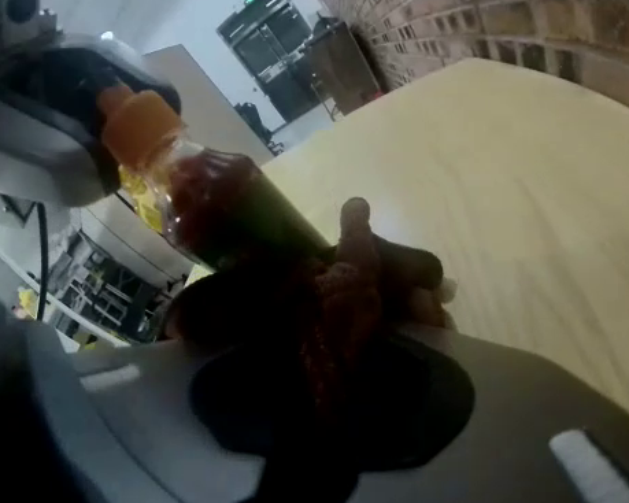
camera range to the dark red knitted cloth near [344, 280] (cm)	9
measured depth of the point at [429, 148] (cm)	17
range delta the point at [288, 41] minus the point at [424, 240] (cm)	302
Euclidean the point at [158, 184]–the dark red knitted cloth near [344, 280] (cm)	10
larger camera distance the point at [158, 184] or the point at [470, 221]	point at [470, 221]
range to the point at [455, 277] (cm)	10
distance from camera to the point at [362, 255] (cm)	10
